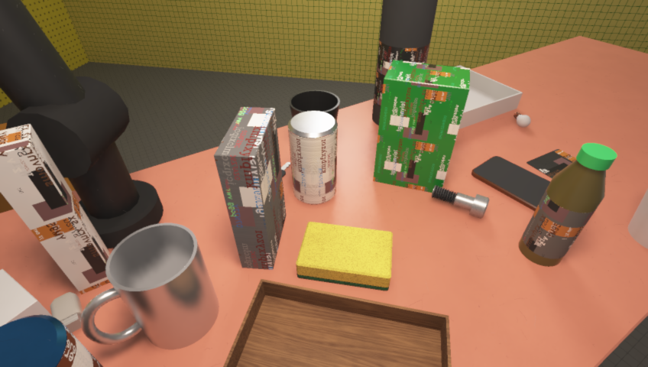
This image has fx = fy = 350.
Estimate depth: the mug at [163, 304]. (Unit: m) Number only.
0.305

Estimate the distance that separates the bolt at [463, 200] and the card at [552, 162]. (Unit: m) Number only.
0.225

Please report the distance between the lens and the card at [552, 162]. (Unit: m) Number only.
0.591

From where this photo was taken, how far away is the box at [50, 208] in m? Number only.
0.332

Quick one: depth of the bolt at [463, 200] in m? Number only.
0.488

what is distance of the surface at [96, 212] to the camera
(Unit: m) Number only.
0.439

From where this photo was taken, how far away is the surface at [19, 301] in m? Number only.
0.350

